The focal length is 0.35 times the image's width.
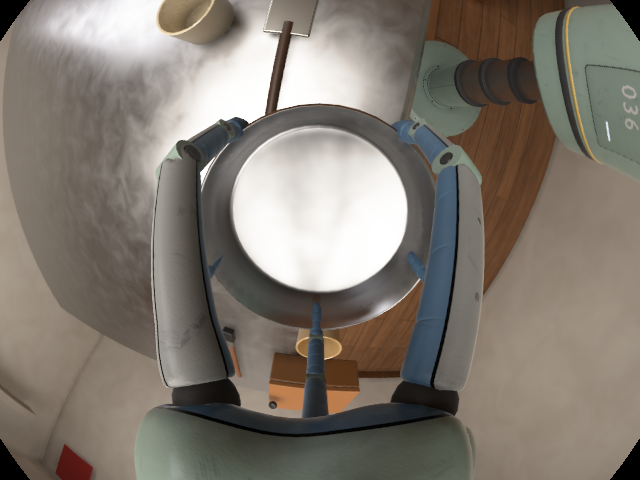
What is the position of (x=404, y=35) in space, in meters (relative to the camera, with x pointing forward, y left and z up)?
(0.211, -0.119, 0.288)

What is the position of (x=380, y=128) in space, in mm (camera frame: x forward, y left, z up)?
(127, -38, 70)

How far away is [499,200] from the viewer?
3.871 feet

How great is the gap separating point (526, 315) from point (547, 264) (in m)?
0.399

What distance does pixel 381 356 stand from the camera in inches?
81.17

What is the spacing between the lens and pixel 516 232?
1.297 metres

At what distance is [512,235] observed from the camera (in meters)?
1.312

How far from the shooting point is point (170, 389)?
1581mm

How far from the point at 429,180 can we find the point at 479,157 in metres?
1.344

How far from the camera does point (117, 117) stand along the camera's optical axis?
25.7 centimetres

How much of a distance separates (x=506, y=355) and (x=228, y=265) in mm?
2008

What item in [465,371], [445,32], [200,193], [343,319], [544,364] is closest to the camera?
[465,371]

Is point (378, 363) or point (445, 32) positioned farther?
point (378, 363)

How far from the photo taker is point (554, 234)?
956 millimetres

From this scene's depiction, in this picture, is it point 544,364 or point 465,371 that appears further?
point 544,364

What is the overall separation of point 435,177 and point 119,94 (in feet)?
4.483

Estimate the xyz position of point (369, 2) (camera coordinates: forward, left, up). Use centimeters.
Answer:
(18.6, -6.9, 33.3)

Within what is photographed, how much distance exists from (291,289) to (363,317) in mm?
77

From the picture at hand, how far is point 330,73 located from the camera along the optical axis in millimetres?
251

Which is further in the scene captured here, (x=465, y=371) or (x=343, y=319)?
(x=343, y=319)

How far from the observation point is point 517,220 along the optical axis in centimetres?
124.6

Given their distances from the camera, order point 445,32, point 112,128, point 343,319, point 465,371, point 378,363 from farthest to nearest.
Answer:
point 378,363, point 445,32, point 112,128, point 343,319, point 465,371

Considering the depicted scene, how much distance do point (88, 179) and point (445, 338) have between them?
2.110 ft
